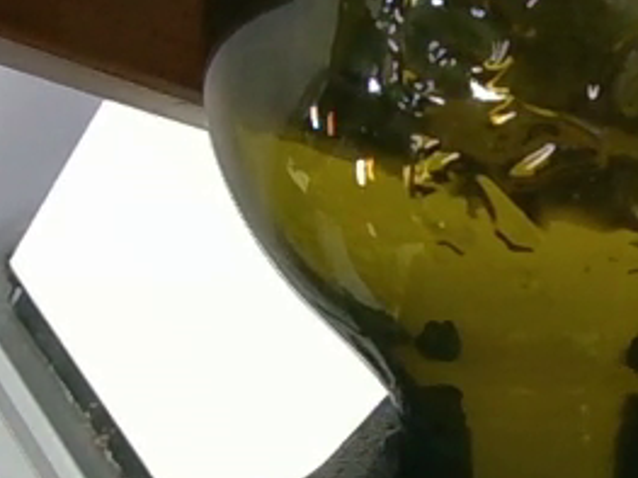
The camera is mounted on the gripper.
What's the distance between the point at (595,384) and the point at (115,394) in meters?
The 3D distance between the point at (595,384) and the point at (115,394) comes to 0.366 m.

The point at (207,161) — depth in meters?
The distance from the camera to the point at (207,161) is 0.431 m.

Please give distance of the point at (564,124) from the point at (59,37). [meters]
Going straight from the point at (564,124) to the point at (59,37) covers 0.070 m.

